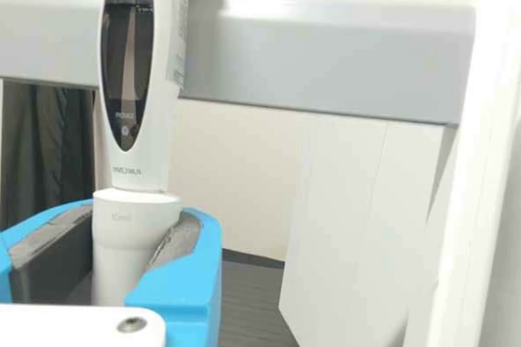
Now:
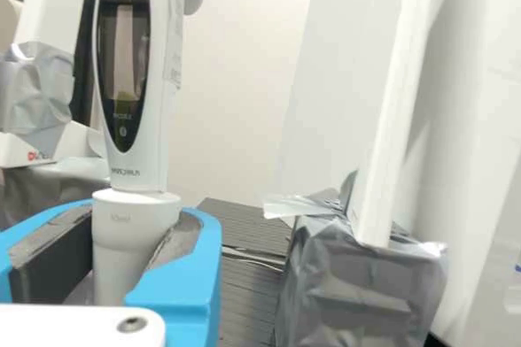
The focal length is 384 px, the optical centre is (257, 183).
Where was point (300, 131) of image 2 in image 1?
[312, 243]
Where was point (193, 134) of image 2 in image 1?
[204, 157]
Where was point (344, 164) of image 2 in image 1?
[367, 335]
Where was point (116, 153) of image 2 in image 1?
moved
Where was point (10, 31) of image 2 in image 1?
out of view
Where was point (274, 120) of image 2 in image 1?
[290, 137]
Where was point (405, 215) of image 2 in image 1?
out of view
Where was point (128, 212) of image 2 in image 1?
moved
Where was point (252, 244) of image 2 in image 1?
out of view
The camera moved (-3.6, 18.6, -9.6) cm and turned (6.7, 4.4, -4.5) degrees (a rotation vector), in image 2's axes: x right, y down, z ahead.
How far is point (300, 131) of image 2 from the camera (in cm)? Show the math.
Match in image 1: (312, 243)
Lens distortion: small
Without the rotation = (312, 243) rotated by (-6.7, -4.4, 4.5) degrees = (276, 292)
Disparity in y = 292 - 131 = 161 px
Pixels from centre = 292 - 183 = 109 px
Depth = (focal length * move down - pixels from centre * move ahead) / disparity = (384 * 18.6 - 109 * (-9.6)) / 161 = (7142.4 - (-1046.4)) / 161 = 8188.8 / 161 = 50.9 cm
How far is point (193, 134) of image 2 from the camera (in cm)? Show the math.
Match in image 1: (204, 157)
Lens distortion: small
Without the rotation = (204, 157) rotated by (-6.7, -4.4, 4.5) degrees = (174, 197)
Disparity in y = 197 - 134 = 63 px
Pixels from centre = 197 - 183 = 14 px
Depth = (focal length * move down - pixels from centre * move ahead) / disparity = (384 * 18.6 - 14 * (-9.6)) / 63 = (7142.4 - (-134.4)) / 63 = 7276.8 / 63 = 115.5 cm
